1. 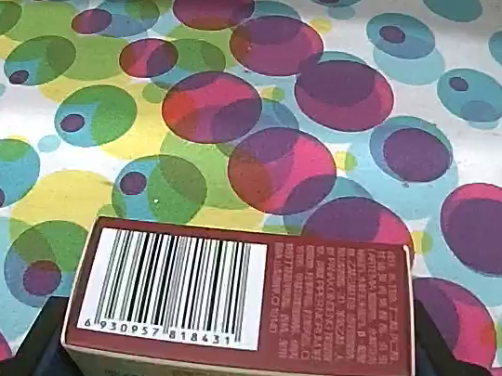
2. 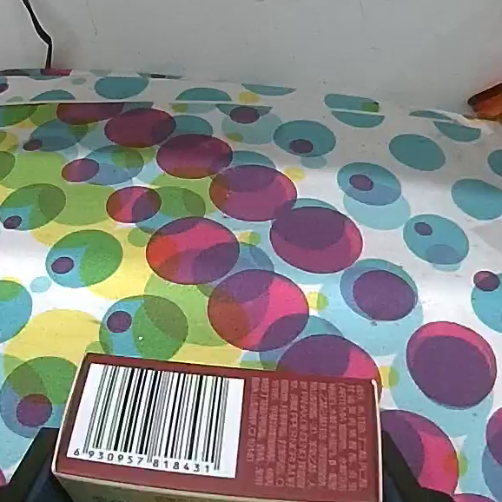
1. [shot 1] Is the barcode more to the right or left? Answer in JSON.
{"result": "left"}
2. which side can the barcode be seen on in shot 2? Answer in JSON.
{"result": "left"}
